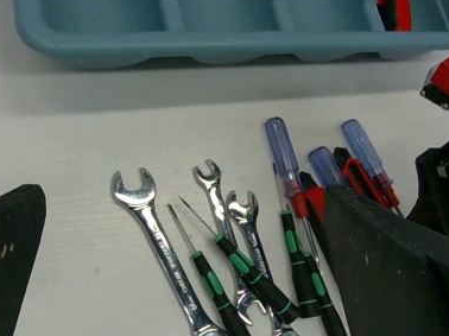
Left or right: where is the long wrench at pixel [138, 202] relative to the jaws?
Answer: Left.
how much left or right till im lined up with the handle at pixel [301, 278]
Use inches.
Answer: Right 3.8 in.
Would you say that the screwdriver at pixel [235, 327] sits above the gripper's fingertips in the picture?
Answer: No.
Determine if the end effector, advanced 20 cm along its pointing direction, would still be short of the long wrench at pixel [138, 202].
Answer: No.
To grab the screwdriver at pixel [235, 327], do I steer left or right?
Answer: Right.
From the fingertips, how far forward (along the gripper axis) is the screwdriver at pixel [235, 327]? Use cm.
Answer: 4.2 cm.
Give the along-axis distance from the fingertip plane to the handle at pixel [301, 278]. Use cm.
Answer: 8.8 cm.
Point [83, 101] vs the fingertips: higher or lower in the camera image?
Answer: Higher.
